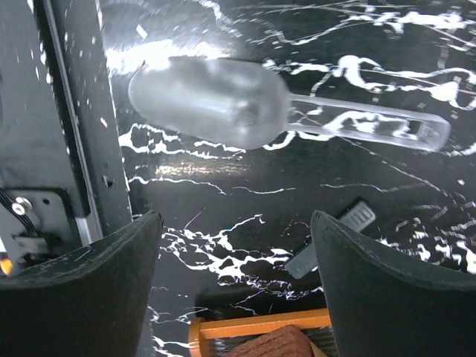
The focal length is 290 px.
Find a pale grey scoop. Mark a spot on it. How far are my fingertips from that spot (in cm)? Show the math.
Where the fingertips would meet: pixel (237, 219), depth ≈ 14.9 cm
Pale grey scoop: pixel (228, 102), depth ≈ 19.7 cm
Ahead = object depth − fingertip depth = 19.7 − 14.9 = 4.8 cm
Right of the fingertips ≈ -0.7 cm
Down from the fingertips ≈ -7.3 cm
Straight-line distance = √(ahead² + right² + down²) = √(4.8² + (-0.7)² + (-7.3)²) = 8.8 cm
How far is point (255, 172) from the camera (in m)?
0.25
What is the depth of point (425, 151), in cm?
24.0
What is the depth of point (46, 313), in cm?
6.2
